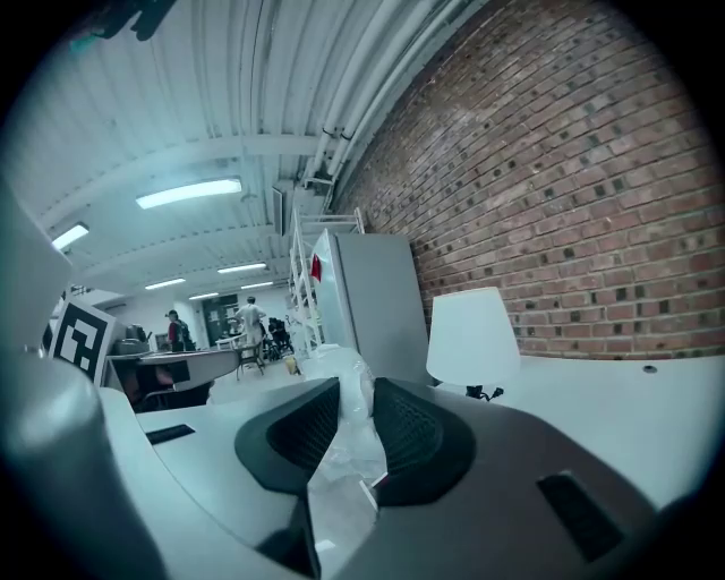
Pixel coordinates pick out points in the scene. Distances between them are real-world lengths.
Q1. How far from pixel [414, 259] is pixel [263, 230]?
A1. Roughly 10.0 feet in a straight line.

Q2. Relative to the camera, is pixel [414, 259] nearer than pixel [465, 190]? Write 1 for yes and 0 for no.
A2. 0

Q3. Is pixel [325, 176] nearer to the camera than pixel [263, 230], or the other way round?
A3. Pixel [325, 176], by the look of it.

Q4. Which of these two is further from the camera: pixel [286, 227], pixel [253, 180]?
A4. Pixel [286, 227], by depth.

Q5. What's the range from the camera to pixel [228, 207]?
A5. That's 6.8 feet.

Q6. how far between pixel [465, 190] and pixel [253, 180]
A6. About 7.7 feet.

